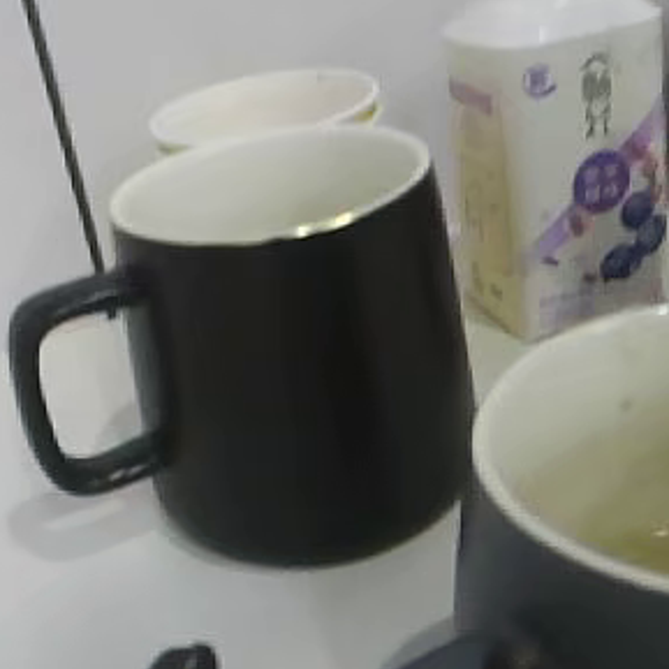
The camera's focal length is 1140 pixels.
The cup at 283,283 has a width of 10.8 cm.
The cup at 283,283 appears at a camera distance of 25.1 cm.
